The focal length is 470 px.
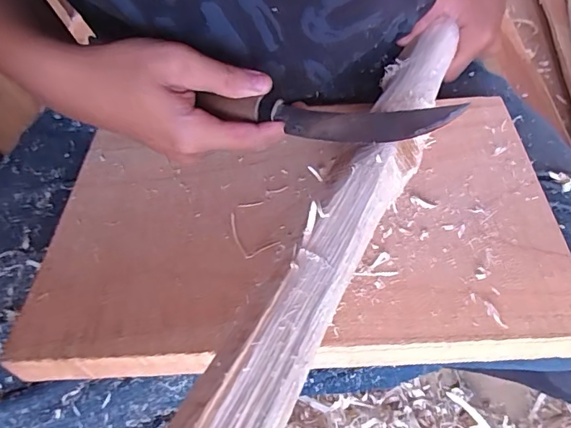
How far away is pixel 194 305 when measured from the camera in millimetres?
282

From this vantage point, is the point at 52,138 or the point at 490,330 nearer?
the point at 490,330

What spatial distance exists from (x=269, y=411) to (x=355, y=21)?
241mm

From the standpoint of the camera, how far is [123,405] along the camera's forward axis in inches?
13.90

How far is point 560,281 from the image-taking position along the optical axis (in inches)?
10.36

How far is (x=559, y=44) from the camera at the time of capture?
57.6cm

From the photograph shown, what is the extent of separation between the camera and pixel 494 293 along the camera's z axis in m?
0.26

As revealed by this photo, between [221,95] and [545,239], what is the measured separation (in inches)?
8.64

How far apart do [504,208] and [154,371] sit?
0.24 meters

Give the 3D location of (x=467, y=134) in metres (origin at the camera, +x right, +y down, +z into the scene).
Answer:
(0.140, -0.061, 0.344)

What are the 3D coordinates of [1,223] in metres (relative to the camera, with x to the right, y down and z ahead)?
(-0.197, 0.005, 0.354)

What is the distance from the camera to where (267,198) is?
0.33 m

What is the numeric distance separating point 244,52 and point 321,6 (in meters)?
0.07

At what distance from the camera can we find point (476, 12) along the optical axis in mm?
379

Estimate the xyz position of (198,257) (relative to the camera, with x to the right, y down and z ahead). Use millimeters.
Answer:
(-53, 26, 301)

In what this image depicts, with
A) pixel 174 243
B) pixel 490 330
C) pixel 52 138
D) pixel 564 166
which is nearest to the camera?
pixel 490 330

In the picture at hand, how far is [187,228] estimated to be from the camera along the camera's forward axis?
1.036 feet

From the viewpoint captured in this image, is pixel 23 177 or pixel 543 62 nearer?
pixel 23 177

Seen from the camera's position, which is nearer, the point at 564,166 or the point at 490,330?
the point at 490,330

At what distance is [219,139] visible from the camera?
11.00 inches

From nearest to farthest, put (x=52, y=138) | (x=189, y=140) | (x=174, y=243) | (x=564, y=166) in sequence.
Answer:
(x=189, y=140) < (x=174, y=243) < (x=564, y=166) < (x=52, y=138)

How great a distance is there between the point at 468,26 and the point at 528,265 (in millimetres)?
222

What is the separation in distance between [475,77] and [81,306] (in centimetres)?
36.0
